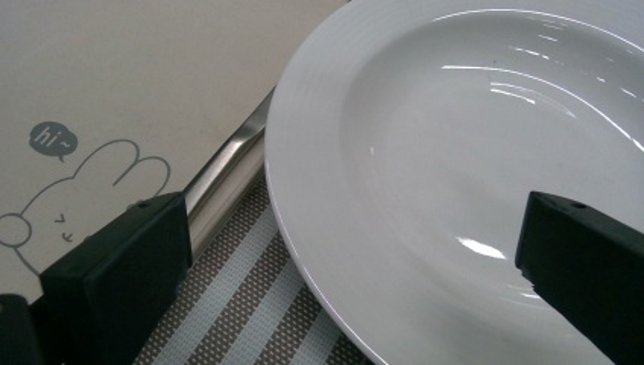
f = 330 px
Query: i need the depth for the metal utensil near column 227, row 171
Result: 16.3 cm from the camera.
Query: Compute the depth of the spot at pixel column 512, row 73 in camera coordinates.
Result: It's 17.5 cm away.
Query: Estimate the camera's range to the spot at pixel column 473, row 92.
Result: I'd say 17.2 cm.
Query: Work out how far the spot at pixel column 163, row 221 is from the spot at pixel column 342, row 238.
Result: I'd say 6.2 cm.
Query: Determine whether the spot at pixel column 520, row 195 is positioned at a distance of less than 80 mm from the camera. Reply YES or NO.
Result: NO.
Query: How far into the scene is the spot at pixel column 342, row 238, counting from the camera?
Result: Roughly 11.8 cm.
